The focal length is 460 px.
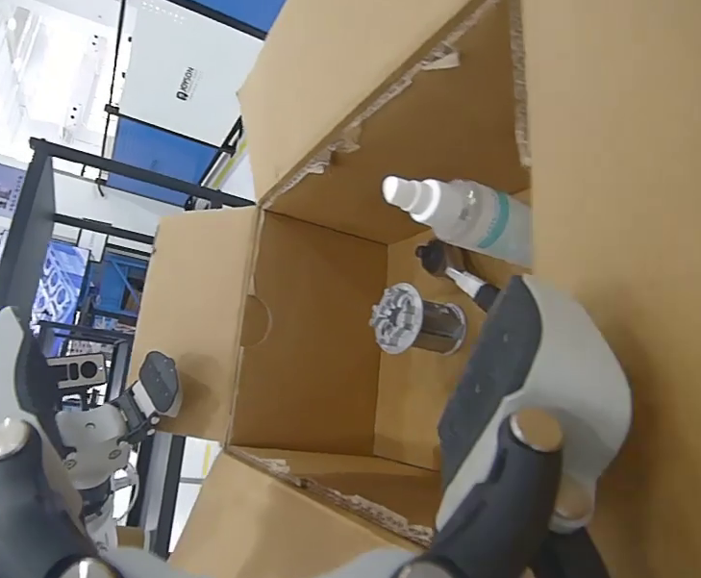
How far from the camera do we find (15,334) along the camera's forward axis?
0.094 metres

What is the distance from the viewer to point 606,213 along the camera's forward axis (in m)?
0.139

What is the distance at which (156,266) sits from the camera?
1.468ft

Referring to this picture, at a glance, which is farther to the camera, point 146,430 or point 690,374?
point 146,430

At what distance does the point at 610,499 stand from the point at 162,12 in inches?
109.74

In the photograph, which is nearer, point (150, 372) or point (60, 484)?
point (60, 484)

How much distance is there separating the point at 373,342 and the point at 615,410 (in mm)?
400

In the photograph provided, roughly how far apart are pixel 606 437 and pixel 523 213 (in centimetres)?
22.6

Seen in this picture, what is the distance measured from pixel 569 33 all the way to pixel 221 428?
374 mm

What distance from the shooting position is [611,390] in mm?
84

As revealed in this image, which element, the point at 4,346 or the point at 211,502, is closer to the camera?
the point at 4,346

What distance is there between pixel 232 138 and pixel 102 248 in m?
1.194

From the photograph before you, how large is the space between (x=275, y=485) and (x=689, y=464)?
0.225 m

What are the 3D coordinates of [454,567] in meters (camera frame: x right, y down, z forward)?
(0.013, 0.036, 0.064)

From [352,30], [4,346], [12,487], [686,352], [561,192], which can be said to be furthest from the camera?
[352,30]

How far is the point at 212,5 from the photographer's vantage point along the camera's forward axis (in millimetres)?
2242

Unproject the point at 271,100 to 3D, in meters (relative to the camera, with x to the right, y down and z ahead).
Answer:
(-0.071, -0.161, 0.392)

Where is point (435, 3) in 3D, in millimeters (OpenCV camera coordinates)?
(41, -138, 223)

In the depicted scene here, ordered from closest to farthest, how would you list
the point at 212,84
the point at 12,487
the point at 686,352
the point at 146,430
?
the point at 12,487 → the point at 686,352 → the point at 146,430 → the point at 212,84

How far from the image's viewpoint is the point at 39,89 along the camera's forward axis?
178.51 inches

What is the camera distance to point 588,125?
0.149m

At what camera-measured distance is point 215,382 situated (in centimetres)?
41.3

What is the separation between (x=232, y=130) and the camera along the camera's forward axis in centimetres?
307.0
